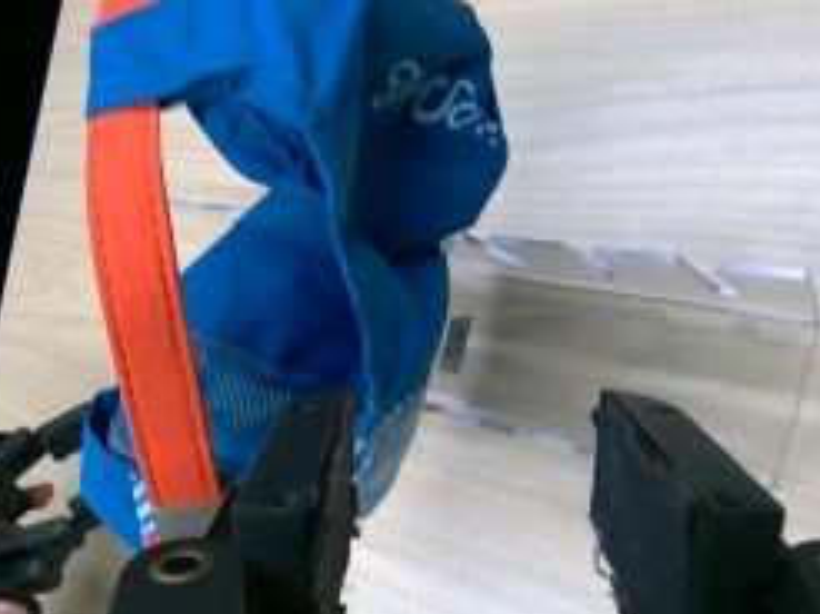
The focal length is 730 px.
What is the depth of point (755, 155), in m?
0.271
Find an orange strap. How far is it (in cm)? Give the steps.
Location: (138, 318)
Edge pixels: (107, 331), (186, 318)
Size in the image = sqrt((186 - 107)**2 + (331 - 318)**2) = 80 px
True size ~ 1.6 cm
Distance = focal length * true size / size in the image = 730 * 1.6 / 80 = 14.6 cm
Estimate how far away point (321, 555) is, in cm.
7.9
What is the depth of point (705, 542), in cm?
7.2
